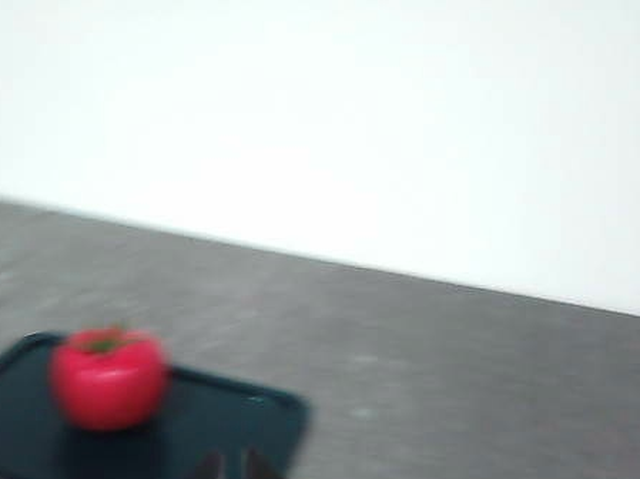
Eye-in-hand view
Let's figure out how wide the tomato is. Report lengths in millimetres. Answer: 84
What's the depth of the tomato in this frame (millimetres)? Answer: 443
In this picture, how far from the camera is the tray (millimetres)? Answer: 482
